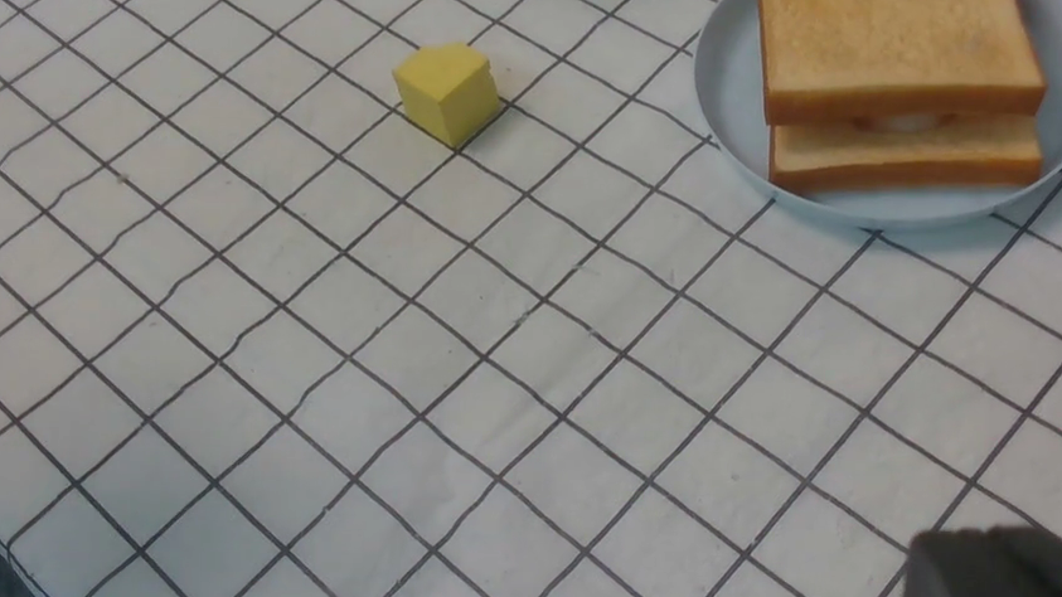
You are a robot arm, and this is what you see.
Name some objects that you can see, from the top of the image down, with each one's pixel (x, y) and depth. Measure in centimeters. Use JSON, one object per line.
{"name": "yellow block", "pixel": [449, 91], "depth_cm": 55.7}
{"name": "bread slice", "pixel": [961, 150], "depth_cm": 51.1}

